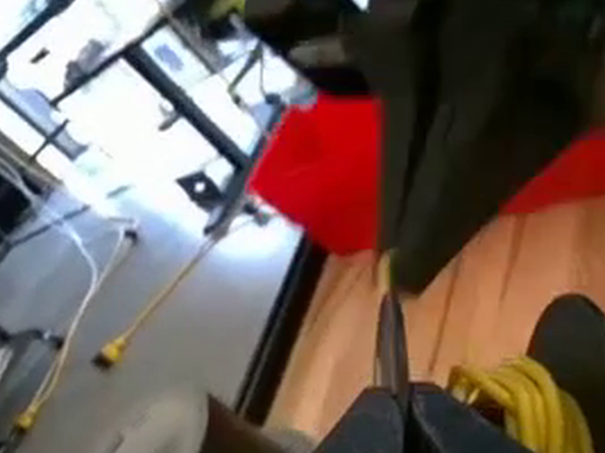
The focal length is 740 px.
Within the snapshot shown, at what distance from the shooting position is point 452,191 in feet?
0.727

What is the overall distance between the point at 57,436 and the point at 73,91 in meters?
1.298

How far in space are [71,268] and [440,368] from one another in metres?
3.831

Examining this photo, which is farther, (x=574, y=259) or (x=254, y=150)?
(x=254, y=150)

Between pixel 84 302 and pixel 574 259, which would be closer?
pixel 574 259

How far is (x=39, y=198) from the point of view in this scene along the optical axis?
194.93 inches

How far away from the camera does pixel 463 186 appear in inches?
8.70

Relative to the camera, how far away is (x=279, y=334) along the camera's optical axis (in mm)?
607

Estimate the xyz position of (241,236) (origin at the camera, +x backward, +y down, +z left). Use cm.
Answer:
(-291.4, 4.5, 23.7)

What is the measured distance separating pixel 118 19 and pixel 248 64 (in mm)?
980

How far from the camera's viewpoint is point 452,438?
8.1 cm

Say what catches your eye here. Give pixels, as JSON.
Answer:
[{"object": "yellow coil", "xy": [526, 413]}]

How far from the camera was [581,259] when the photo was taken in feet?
1.497

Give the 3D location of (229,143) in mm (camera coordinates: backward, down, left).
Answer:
(-3308, -358, 315)

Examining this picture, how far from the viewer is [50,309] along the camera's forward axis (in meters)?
3.808

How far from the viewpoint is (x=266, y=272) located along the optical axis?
8.369 ft

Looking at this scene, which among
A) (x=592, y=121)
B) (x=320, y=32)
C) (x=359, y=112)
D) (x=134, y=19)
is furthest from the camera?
(x=134, y=19)

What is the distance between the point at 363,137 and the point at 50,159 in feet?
14.961
